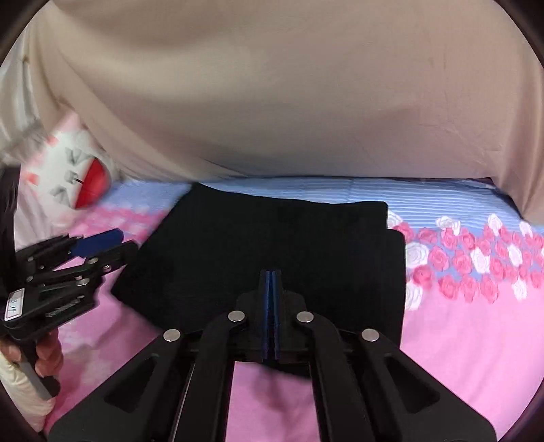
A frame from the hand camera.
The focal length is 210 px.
Estimate the depth separation of pixel (241, 76) relative to pixel (334, 53). No need to be exact.
5 centimetres, approximately.
How far away from the viewer does pixel (94, 188) sit? No need to be exact.
It's about 52 centimetres away.
So how far away from us is pixel (325, 101) in this picture? No need to be exact.
Approximately 21 centimetres.
